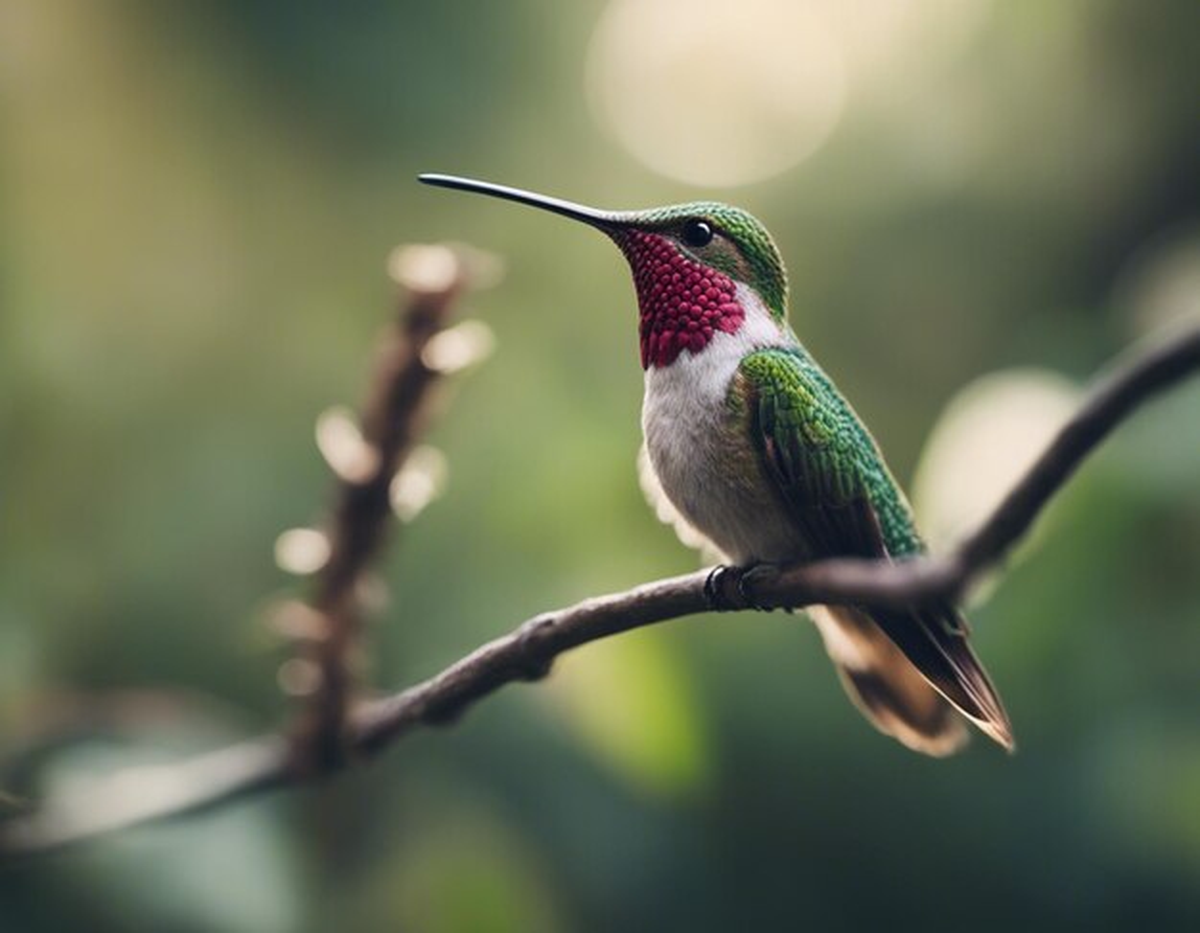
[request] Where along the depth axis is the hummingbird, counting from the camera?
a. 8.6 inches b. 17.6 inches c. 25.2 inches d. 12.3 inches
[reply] a. 8.6 inches
